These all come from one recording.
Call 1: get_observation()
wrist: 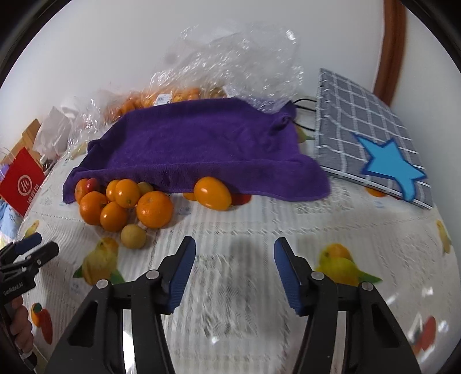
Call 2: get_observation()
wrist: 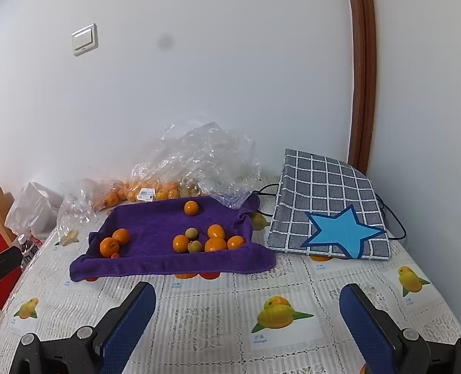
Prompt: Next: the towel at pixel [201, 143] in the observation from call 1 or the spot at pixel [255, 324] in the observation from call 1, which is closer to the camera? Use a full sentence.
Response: Comparing the towel at pixel [201, 143] in the observation from call 1 and the spot at pixel [255, 324] in the observation from call 1, the smaller distance from the camera belongs to the spot at pixel [255, 324] in the observation from call 1.

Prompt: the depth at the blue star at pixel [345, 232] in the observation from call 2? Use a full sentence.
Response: Along the camera's viewing axis, the blue star at pixel [345, 232] in the observation from call 2 is 39.7 cm out.

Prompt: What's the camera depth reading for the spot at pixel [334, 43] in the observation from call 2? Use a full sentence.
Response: The spot at pixel [334, 43] in the observation from call 2 is at a depth of 53.7 cm.

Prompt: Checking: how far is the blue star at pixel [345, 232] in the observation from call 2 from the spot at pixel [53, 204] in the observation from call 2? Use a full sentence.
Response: The blue star at pixel [345, 232] in the observation from call 2 and the spot at pixel [53, 204] in the observation from call 2 sit about 101.5 cm from each other.

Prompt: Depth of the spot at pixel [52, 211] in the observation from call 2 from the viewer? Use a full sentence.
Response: From the lens, the spot at pixel [52, 211] in the observation from call 2 is about 65.4 cm away.

